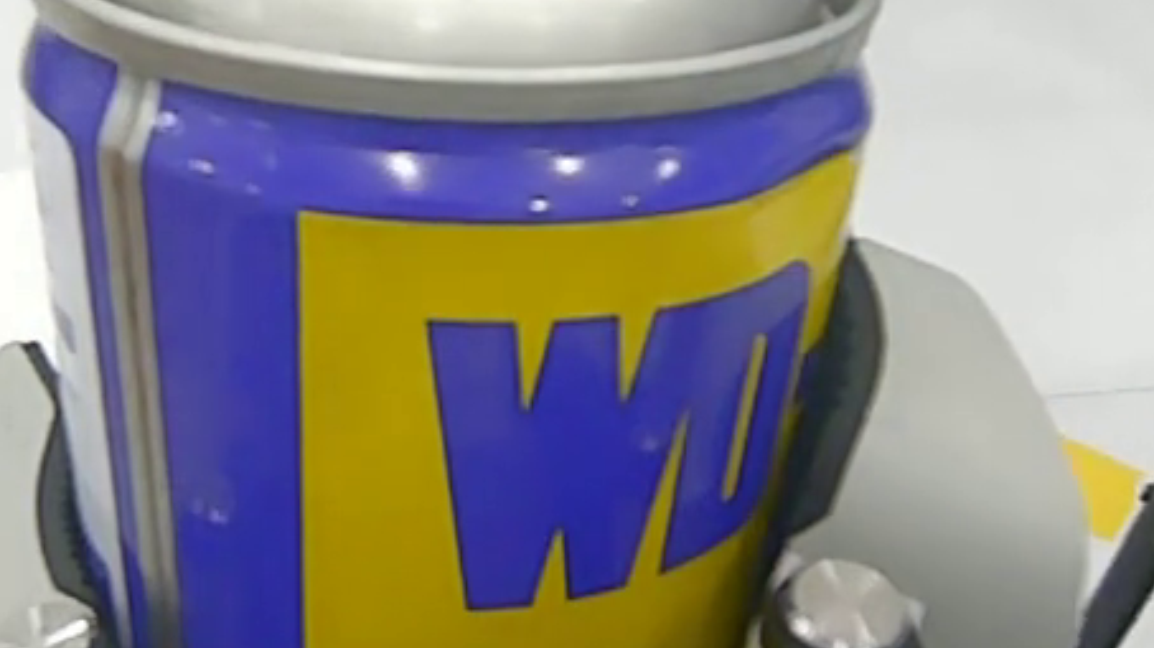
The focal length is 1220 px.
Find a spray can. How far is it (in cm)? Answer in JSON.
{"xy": [453, 100], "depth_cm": 6.9}
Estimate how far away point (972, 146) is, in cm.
152.4
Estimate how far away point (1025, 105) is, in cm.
158.4
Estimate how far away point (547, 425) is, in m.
0.077
